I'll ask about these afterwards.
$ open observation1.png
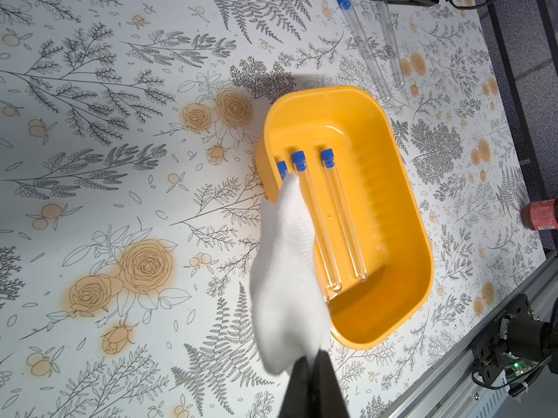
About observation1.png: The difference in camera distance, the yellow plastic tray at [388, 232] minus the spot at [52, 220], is 11.1cm.
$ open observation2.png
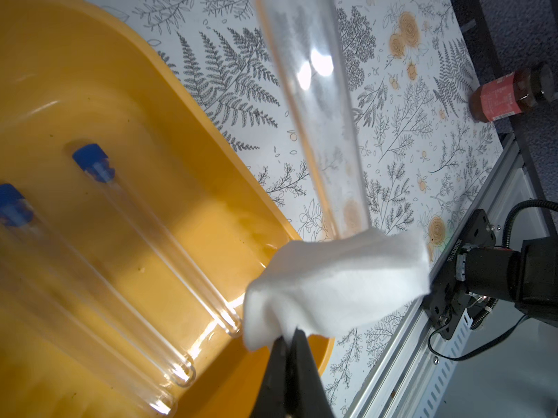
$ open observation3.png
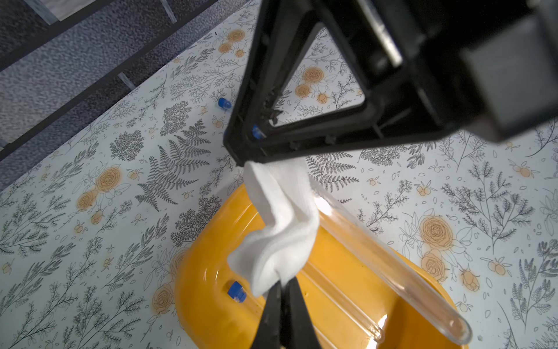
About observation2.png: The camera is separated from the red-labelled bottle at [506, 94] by 33.3cm.
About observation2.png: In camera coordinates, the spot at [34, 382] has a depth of 13.6cm.
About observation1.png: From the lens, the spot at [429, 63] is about 45.7cm away.
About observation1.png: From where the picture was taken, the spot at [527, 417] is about 41.9cm away.
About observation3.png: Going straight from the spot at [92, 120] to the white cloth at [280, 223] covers 49.8cm.
